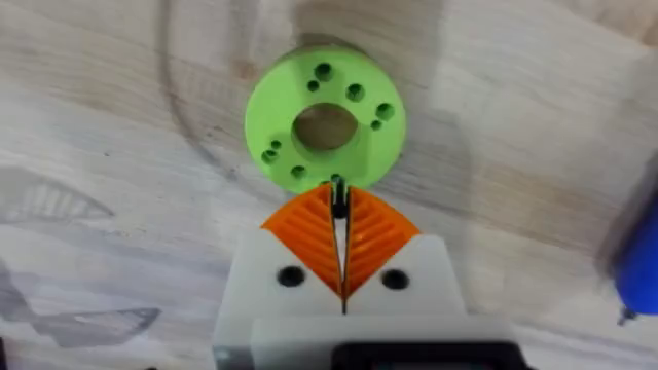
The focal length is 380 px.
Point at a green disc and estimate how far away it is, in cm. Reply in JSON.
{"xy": [278, 113], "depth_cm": 20.0}
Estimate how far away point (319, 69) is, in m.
0.19
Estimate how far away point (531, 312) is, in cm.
32.5
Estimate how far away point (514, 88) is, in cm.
21.7
